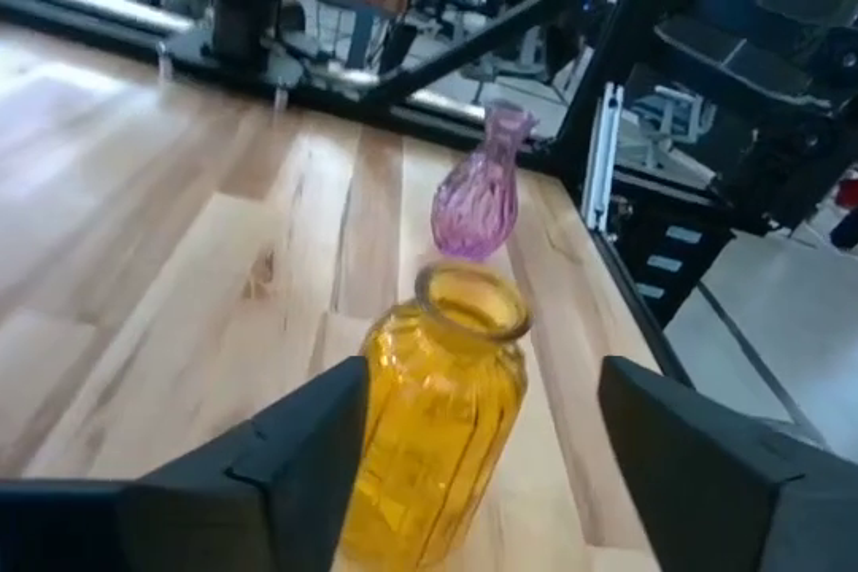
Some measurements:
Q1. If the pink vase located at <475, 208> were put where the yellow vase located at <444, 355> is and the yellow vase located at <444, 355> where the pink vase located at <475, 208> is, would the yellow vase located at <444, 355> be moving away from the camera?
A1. Yes

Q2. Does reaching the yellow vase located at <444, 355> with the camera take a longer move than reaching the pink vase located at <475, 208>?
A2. No

